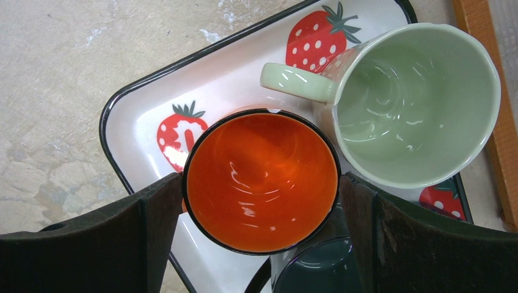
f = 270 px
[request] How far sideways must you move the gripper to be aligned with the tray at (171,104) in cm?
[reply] 7.5 to the left
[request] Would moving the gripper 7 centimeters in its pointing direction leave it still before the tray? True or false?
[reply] True.
